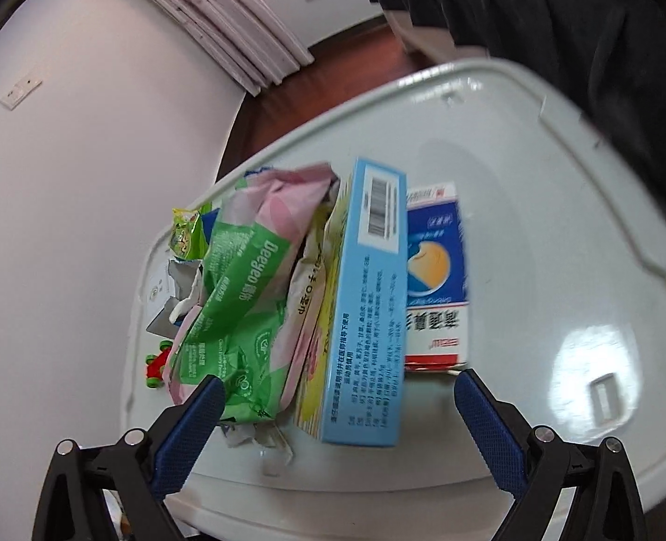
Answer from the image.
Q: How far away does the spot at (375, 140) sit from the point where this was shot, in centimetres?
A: About 25.9 cm.
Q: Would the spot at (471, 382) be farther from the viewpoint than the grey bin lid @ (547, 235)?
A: No.
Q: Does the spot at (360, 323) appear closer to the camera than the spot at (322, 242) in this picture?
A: Yes.
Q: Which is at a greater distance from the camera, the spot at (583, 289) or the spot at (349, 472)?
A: The spot at (349, 472).
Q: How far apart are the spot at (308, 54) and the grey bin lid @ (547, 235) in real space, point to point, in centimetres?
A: About 188.7 cm.
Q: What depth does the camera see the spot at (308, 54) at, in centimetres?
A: About 143.0 cm.
